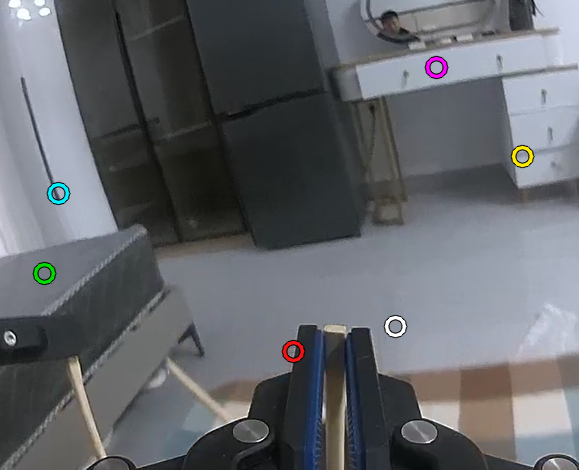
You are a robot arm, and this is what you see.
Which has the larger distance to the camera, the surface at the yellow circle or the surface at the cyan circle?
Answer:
The surface at the cyan circle
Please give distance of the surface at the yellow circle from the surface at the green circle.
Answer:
1.76 meters
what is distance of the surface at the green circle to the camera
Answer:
1.14 meters
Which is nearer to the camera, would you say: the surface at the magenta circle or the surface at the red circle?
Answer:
The surface at the red circle
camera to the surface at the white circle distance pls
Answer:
1.26 meters
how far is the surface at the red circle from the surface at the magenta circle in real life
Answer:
1.17 meters
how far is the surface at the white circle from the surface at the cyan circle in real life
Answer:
2.08 meters
